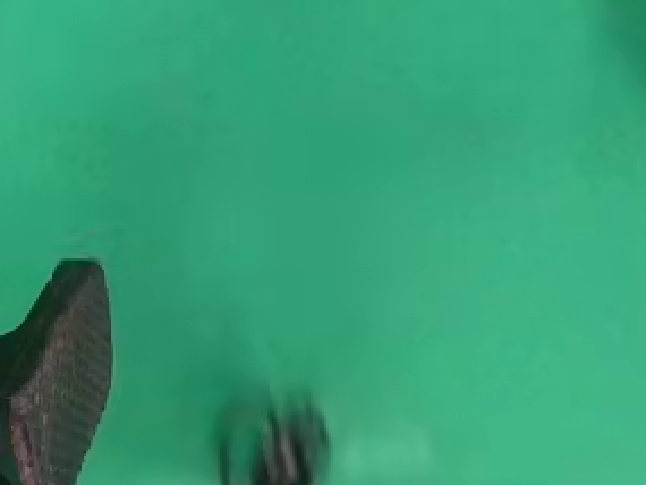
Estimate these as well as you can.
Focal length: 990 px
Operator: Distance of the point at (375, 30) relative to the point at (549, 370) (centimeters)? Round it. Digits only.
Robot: 15
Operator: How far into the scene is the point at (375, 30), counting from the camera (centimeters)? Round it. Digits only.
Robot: 38
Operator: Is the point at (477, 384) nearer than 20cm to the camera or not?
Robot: No
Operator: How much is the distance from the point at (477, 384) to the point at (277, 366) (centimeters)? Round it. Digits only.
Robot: 8
